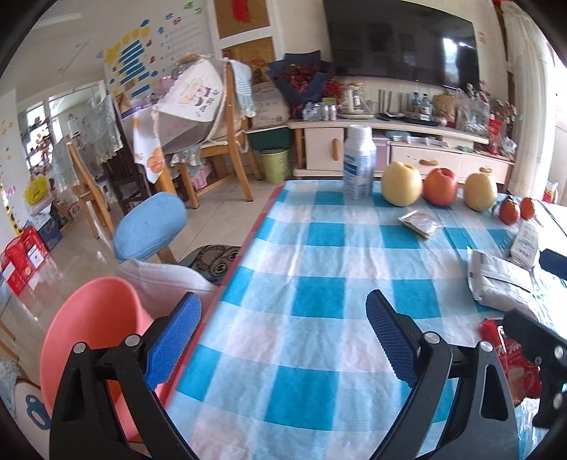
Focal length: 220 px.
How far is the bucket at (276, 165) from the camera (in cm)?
158.4
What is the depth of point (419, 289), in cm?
21.5
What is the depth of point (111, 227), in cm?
127.2
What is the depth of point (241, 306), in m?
0.229
